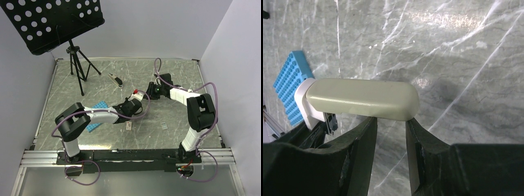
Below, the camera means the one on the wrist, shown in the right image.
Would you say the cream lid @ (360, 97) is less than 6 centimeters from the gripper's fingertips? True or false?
true
